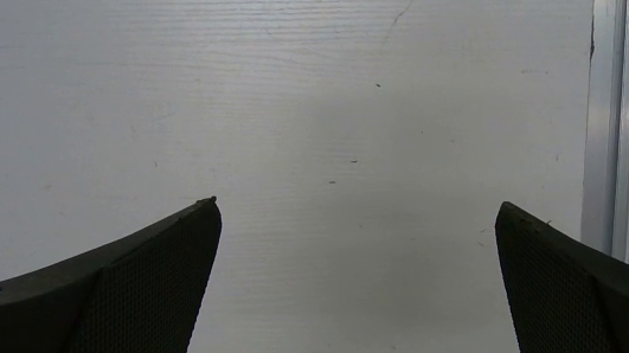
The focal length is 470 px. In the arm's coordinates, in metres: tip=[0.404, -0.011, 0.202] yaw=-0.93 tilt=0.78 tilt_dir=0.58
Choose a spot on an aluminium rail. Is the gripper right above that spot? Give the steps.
Aluminium rail: pixel (613, 61)
Going straight down, the gripper lands at: (351, 155)
Offset right in the image ≈ 0.200 m
Offset up in the image ≈ 0.073 m
Image right, in the arm's axes = (cos(yaw), sin(yaw)) = (cos(-0.93), sin(-0.93)) = (0.598, -0.802)
Image up, in the arm's axes = (-sin(yaw), cos(yaw)) = (0.802, 0.598)
Move = offset right × image right + offset up × image up = 0.200 × (0.598, -0.802) + 0.073 × (0.802, 0.598) = (0.178, -0.117) m
Goal = tip + move = (0.404, -0.011) + (0.178, -0.117) = (0.582, -0.128) m
Length of the move = √(0.178² + (-0.117)²) = 0.213 m
Lined up (within 0.02 m)? 0.213 ≥ 0.02, so no
